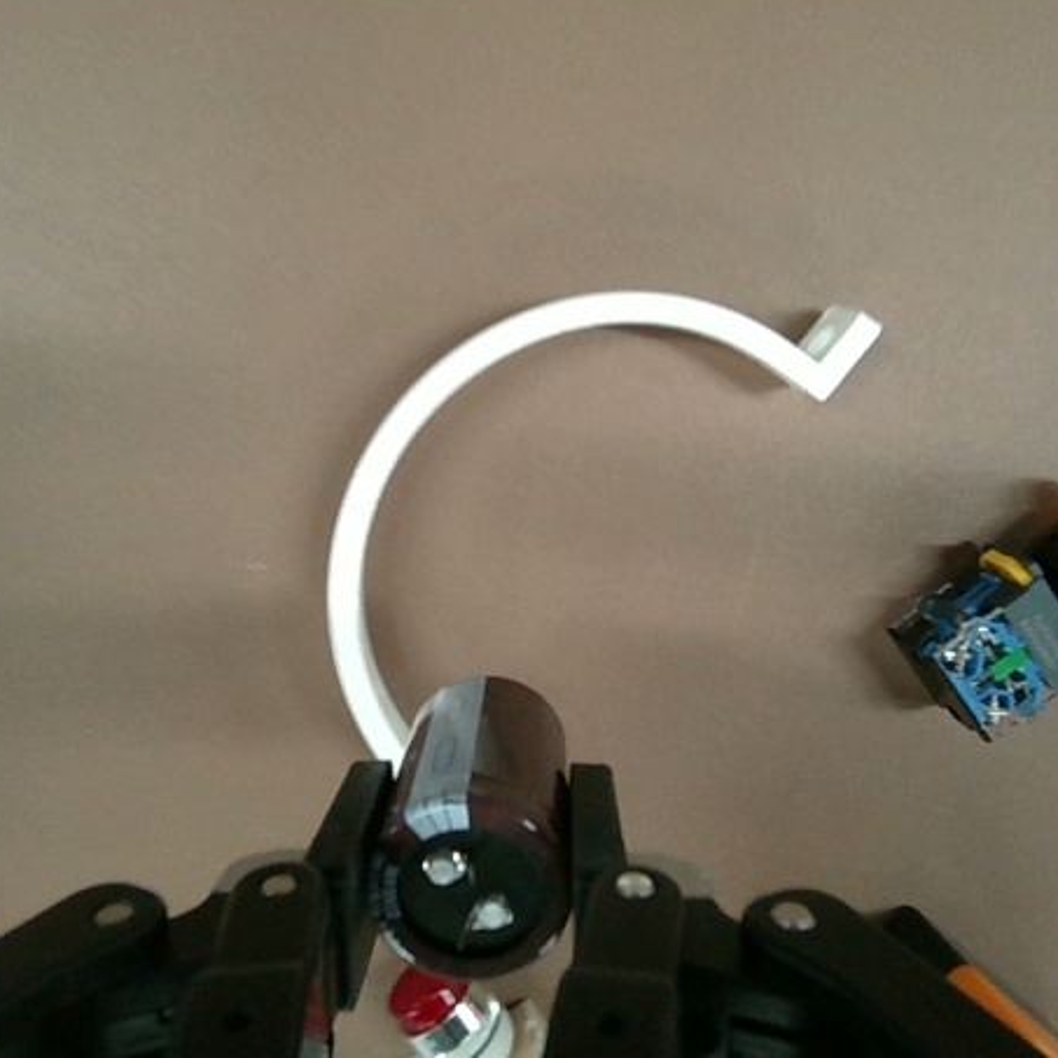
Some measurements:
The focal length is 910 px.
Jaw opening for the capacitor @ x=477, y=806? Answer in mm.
27 mm
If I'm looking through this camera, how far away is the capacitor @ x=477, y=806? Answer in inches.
5.1 in
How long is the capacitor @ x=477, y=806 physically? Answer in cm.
5.1 cm
